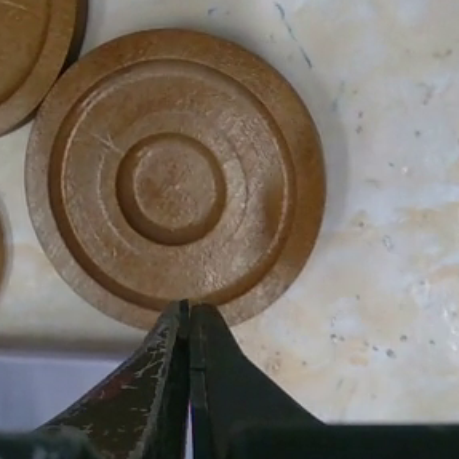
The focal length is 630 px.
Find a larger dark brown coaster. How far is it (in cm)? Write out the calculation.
Position in the image: (178, 171)
Endpoints: (28, 185), (323, 169)
Size in pixels = √((323 - 28)² + (185 - 169)²) = 295 px
Real size ≈ 10.7 cm
Distance = focal length × real size / size in pixels = 630 × 10.7 / 295 = 22.9 cm
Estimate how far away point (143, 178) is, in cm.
22.7
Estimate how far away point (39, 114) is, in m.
0.22
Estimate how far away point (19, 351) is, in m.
0.26
